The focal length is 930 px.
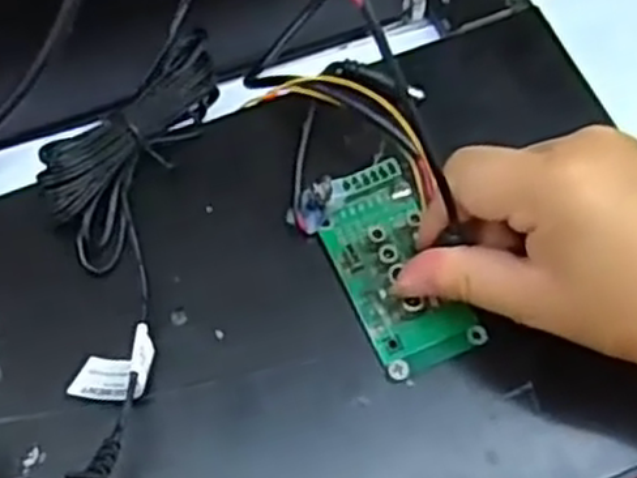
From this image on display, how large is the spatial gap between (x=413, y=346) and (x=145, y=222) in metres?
0.112

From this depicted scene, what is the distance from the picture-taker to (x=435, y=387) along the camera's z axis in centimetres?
33.7

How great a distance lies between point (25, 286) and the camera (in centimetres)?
34.4

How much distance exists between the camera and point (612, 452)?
0.330 m

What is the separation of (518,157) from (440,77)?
0.112 meters

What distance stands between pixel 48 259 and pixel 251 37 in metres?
0.156

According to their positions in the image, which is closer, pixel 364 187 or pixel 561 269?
pixel 561 269

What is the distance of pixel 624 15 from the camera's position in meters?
0.480

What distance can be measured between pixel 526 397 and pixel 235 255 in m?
0.120

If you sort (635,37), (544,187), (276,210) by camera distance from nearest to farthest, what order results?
(544,187), (276,210), (635,37)

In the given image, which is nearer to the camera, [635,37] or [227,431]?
[227,431]

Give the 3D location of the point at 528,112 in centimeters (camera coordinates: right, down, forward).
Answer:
(8.7, -5.2, 39.0)

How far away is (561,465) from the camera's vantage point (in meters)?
0.327

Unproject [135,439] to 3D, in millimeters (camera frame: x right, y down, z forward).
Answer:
(-64, 70, 325)

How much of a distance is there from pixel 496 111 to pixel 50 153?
0.595ft

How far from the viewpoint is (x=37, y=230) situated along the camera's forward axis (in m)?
0.355

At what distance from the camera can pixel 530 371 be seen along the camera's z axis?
1.127 ft

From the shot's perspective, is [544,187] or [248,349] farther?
[248,349]

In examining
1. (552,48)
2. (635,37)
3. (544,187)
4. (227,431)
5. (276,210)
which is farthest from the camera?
(635,37)

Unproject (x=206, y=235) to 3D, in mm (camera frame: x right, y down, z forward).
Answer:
(-43, -1, 357)

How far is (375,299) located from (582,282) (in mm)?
84

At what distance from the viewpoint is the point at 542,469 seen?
12.84 inches

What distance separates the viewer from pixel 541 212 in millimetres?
286
